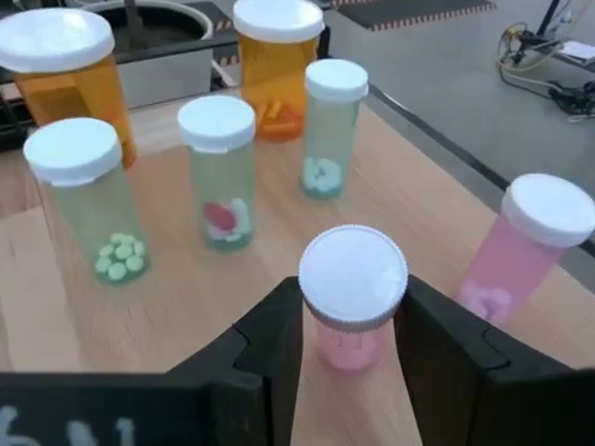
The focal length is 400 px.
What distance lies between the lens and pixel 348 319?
84mm

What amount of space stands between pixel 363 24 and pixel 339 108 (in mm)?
3169

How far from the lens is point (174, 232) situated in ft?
0.600

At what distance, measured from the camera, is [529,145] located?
2051 mm

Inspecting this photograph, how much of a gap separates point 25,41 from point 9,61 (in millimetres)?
10

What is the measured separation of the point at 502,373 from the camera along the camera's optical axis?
0.188 feet

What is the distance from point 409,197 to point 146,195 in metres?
0.133

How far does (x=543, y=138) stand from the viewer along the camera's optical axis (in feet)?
6.907

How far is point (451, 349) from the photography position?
2.69 inches

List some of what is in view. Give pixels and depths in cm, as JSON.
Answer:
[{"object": "white-capped pink pill bottle", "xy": [348, 304], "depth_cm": 8.6}]

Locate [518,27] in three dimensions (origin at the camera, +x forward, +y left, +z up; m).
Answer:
(2.883, -1.633, 1.442)

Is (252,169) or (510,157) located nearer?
(252,169)

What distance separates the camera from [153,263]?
17.1cm

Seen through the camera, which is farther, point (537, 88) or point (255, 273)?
point (537, 88)

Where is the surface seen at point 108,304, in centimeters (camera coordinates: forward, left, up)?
(15.7, 7.4, -3.2)

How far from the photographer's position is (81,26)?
170 mm

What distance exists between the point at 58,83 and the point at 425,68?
2.764m
